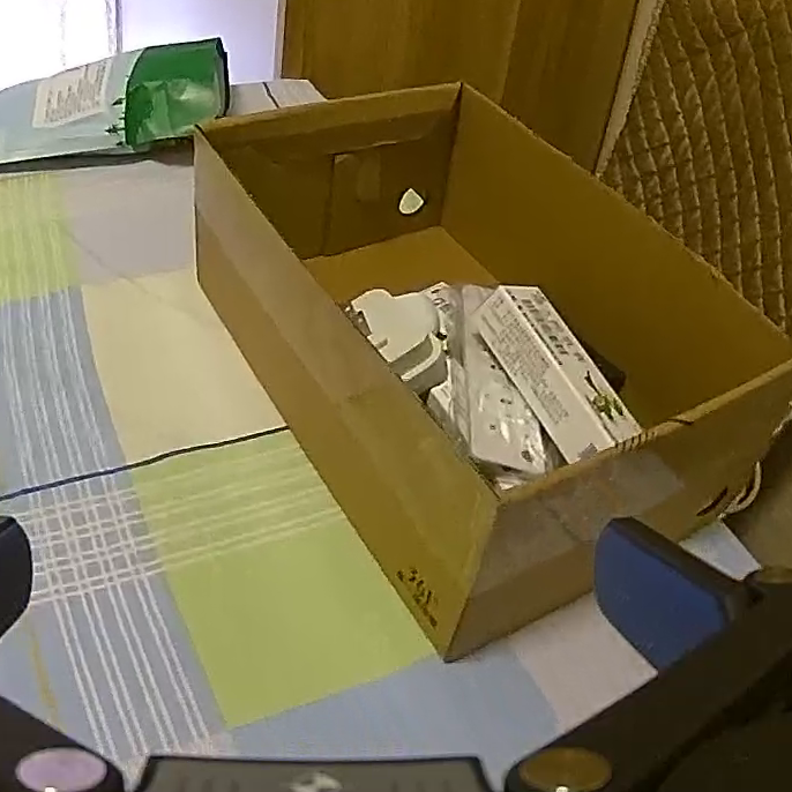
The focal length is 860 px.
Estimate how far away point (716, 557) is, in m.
0.448
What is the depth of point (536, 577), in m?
0.377
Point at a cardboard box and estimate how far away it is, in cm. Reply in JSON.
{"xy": [402, 191], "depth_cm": 64.8}
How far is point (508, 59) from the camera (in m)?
1.006
